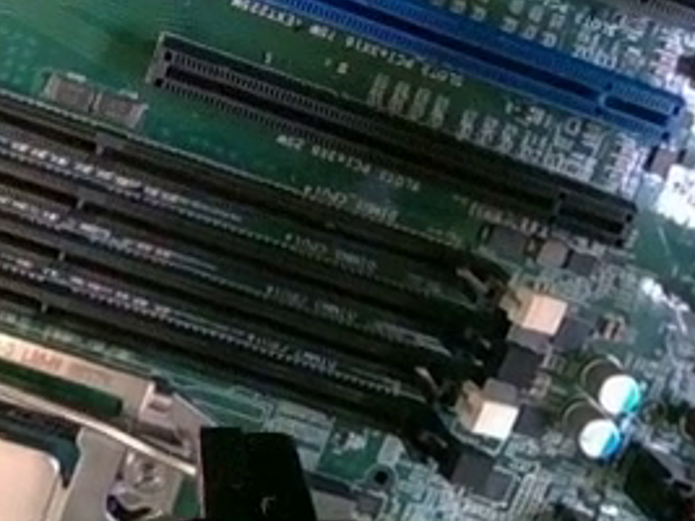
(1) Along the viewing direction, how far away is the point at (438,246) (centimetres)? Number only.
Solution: 19.3
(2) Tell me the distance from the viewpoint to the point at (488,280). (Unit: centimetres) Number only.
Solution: 18.6
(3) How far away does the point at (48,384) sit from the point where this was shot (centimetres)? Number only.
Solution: 18.8
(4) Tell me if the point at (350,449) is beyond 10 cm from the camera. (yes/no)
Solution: yes
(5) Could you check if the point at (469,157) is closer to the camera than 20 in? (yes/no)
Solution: yes
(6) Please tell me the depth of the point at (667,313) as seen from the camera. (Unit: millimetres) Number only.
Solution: 210
